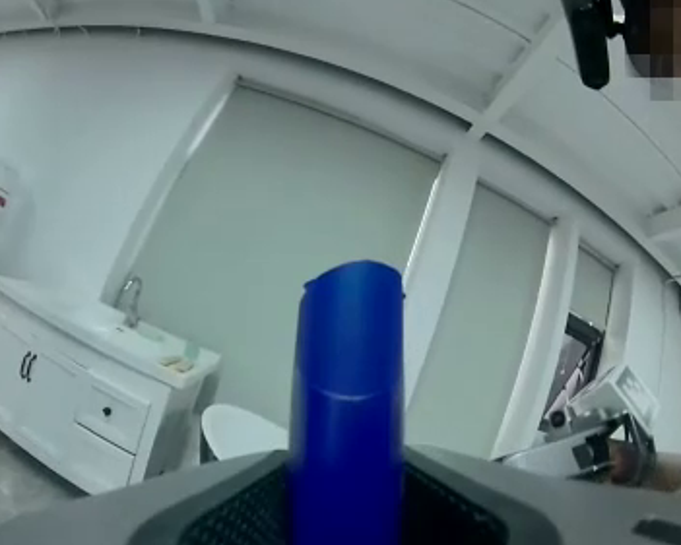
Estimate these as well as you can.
camera-to-pixel [390, 233] distance: 187 centimetres
camera range to pixel [375, 342]: 8 centimetres
Euclidean pixel [390, 233]–pixel [476, 412]: 130 centimetres
pixel [606, 218] camera range: 198 centimetres
pixel [476, 412] observed depth: 168 centimetres
measured depth of pixel [162, 414]: 89 centimetres
pixel [379, 181] camera distance: 194 centimetres
